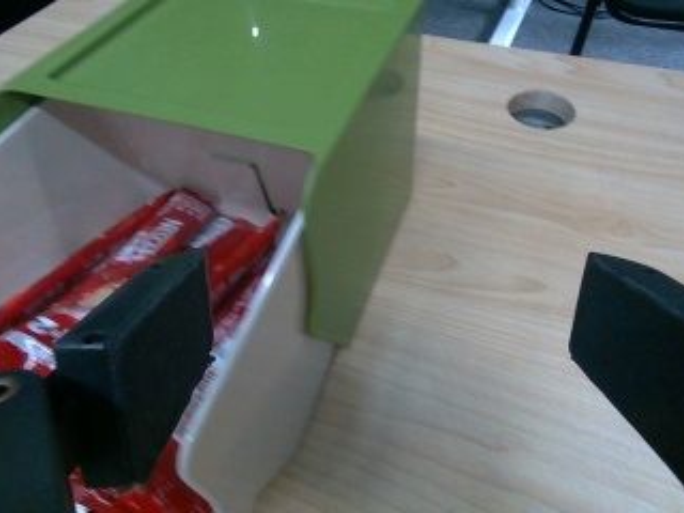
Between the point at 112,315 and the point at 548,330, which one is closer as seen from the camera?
the point at 112,315

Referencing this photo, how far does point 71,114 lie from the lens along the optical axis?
0.198 metres

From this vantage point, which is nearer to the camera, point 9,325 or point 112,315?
point 112,315

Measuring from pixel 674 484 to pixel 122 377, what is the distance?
0.228 meters

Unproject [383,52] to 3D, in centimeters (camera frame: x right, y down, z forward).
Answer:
(1.6, -7.8, 17.8)

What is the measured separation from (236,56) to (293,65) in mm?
26

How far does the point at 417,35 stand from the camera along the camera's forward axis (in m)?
0.214

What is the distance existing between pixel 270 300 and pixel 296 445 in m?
0.107

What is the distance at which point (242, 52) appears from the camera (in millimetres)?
192

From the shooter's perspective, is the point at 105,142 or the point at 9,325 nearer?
the point at 9,325

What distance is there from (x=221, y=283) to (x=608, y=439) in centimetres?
18.4

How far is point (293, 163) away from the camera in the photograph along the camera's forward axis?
0.676 feet

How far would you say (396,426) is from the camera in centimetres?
21.6

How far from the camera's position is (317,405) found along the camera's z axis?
22.5cm

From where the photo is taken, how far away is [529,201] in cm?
29.7

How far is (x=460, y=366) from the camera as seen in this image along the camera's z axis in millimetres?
232

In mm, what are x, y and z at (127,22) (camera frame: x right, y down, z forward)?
(-99, -108, 213)

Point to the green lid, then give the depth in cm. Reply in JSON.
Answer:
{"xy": [246, 54], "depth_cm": 19.1}
